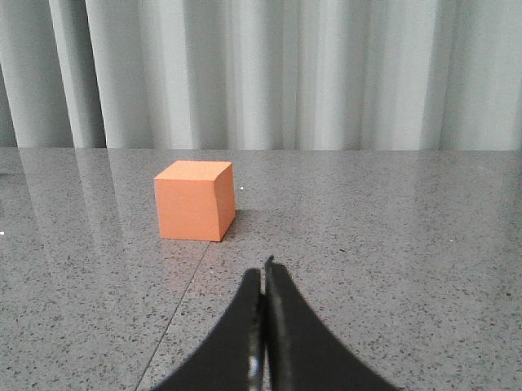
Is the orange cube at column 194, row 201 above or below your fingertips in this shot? above
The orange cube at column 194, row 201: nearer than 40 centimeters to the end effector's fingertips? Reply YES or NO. YES
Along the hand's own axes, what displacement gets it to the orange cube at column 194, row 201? left 6.4 centimeters, down 7.4 centimeters, forward 24.7 centimeters
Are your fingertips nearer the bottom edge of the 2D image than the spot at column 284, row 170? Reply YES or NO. YES
